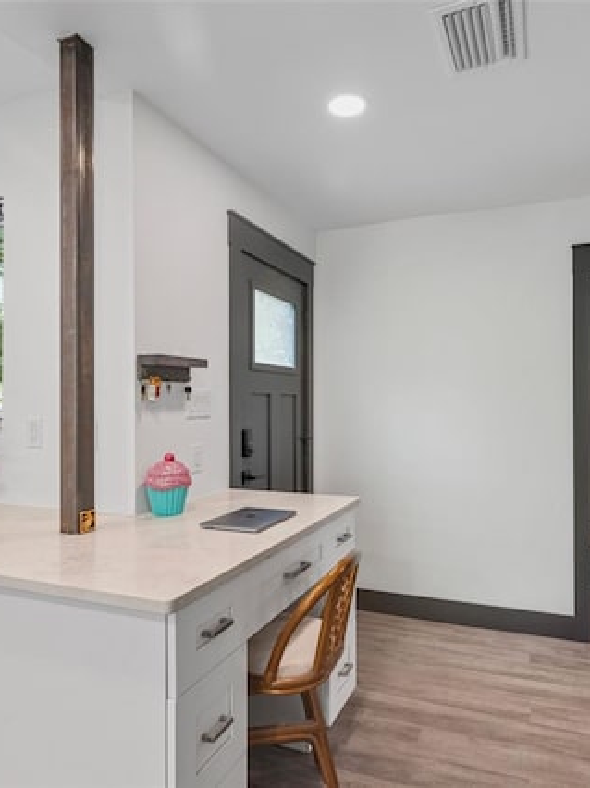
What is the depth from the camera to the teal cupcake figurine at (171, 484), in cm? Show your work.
Edge pixels: (167, 452), (167, 517)
True span across the view ≈ 23.2 cm
Span in the image = 517 - 452 = 65 px
Focal length ≈ 550 px
Depth = focal length * true span / span in the image = 550 * 23.2 / 65 = 196.3 cm
